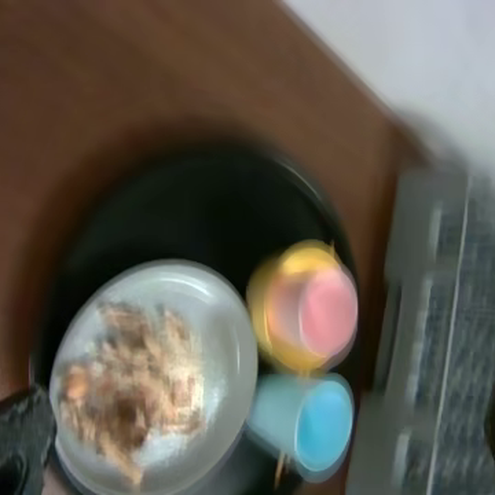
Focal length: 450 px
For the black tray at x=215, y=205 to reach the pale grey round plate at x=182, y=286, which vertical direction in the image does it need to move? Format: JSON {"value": "down"}
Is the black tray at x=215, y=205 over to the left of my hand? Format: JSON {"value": true}
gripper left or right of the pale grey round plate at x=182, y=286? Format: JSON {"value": "right"}
